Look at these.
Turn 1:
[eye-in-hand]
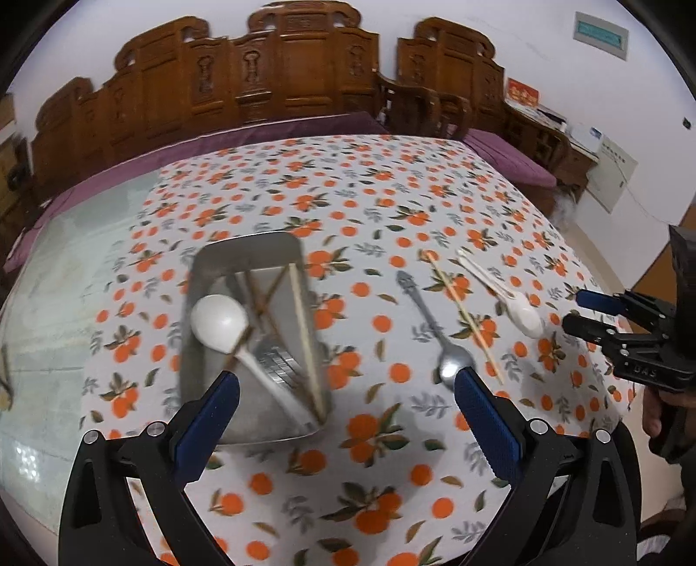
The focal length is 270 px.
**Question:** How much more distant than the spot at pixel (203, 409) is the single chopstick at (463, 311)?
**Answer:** The single chopstick at (463, 311) is farther by 21.4 centimeters.

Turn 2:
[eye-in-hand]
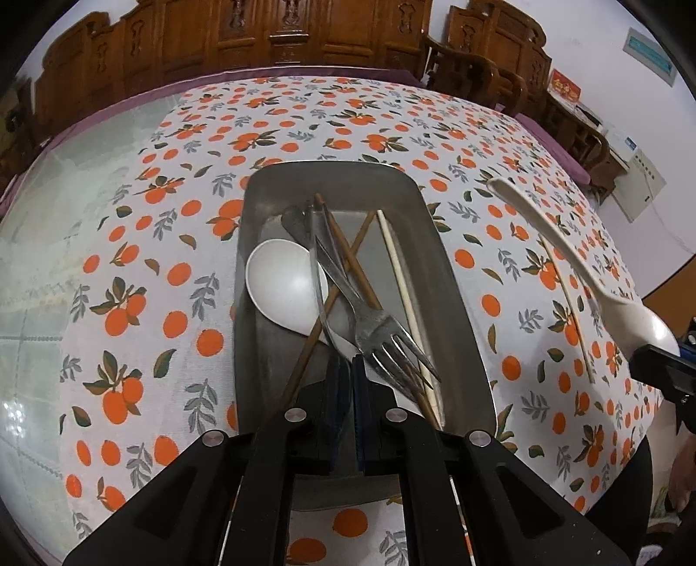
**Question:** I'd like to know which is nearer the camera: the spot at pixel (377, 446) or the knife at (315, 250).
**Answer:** It's the spot at pixel (377, 446).

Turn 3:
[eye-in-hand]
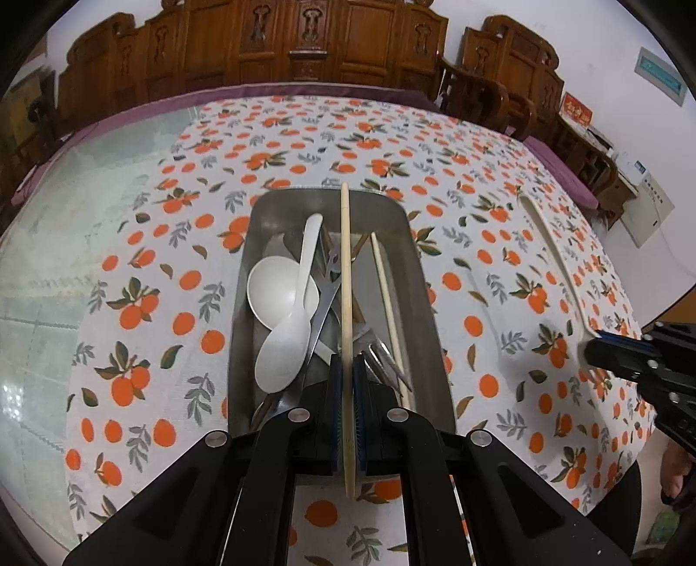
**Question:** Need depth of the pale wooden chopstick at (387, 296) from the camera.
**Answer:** Depth: 22.1 centimeters.

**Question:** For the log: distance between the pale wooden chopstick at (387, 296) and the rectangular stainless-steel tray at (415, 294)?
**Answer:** Somewhere around 3.6 centimeters.

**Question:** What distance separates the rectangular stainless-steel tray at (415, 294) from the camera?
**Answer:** Depth: 18.9 centimeters.

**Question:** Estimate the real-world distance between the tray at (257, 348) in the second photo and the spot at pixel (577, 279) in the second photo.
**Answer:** My estimate is 37.1 centimeters.

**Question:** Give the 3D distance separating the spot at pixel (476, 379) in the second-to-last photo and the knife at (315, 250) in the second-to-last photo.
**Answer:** Roughly 13.0 centimeters.

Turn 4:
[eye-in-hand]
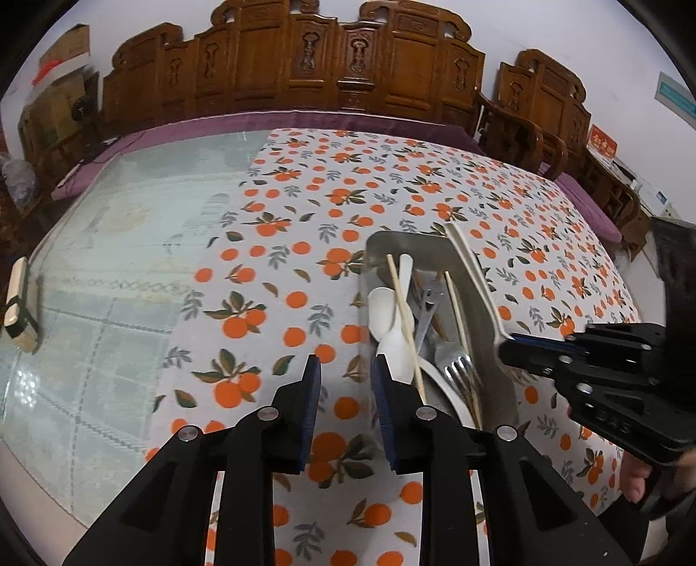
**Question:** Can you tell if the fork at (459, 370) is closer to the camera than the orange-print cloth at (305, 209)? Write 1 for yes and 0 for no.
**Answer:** 1

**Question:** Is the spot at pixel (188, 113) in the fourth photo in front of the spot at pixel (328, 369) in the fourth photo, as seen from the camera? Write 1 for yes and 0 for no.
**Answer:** 0

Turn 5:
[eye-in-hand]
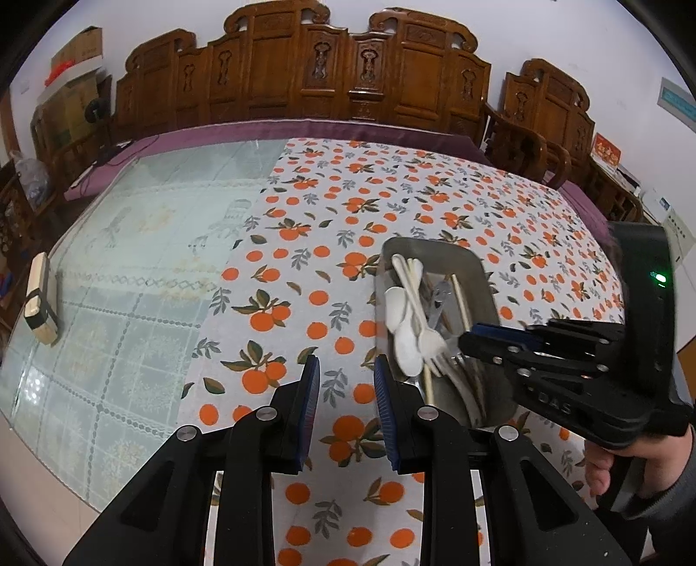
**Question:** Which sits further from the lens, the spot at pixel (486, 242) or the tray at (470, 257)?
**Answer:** The spot at pixel (486, 242) is further away.

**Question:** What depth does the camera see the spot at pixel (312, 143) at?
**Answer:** The depth is 57.3 centimeters.

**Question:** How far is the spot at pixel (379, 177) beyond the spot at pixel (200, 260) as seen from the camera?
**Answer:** 15.4 centimeters farther.

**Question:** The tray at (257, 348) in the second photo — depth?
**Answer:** Somewhere near 16.1 centimeters.

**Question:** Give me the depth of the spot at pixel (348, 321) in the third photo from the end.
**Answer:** I'd say 13.7 centimeters.

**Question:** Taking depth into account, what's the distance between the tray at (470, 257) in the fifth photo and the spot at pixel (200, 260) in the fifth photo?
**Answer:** I'd say 35.2 centimeters.

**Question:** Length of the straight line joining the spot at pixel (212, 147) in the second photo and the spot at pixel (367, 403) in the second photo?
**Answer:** 32.6 centimeters

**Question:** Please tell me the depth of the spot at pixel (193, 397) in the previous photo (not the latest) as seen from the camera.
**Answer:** Depth: 19.9 centimeters.

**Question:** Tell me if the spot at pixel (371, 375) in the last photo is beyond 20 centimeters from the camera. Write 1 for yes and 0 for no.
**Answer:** 1

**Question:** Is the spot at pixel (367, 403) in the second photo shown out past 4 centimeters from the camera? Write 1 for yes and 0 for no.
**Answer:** 1

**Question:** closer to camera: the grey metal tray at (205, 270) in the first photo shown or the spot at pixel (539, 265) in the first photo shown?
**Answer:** The grey metal tray at (205, 270) in the first photo shown is in front.

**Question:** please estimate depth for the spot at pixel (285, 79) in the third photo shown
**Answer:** 84.1 centimeters.

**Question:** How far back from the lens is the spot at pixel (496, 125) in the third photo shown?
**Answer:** 58.3 centimeters.

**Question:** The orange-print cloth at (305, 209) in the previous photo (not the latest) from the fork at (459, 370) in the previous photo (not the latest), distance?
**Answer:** Looks like 28.3 centimeters.

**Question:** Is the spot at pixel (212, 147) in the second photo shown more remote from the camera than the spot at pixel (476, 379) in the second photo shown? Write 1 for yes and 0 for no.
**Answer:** 1

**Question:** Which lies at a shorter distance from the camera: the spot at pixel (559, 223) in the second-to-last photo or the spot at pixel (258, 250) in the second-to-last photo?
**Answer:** It looks like the spot at pixel (258, 250) in the second-to-last photo is nearer.

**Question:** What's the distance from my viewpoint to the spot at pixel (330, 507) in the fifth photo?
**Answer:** 17.3 centimeters or so.

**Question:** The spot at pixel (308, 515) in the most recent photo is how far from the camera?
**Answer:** 16.7 centimeters from the camera.

